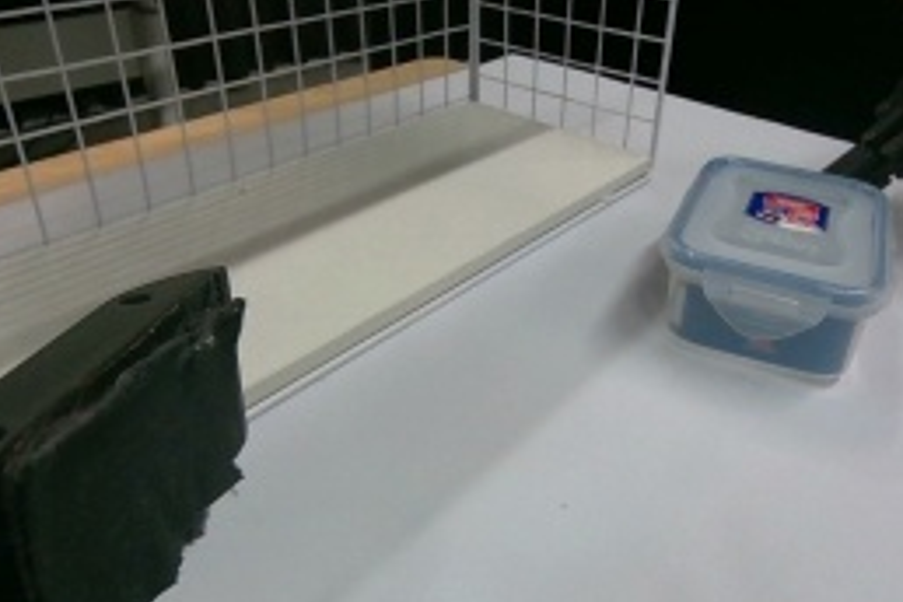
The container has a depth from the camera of 326mm.
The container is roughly 93mm across.
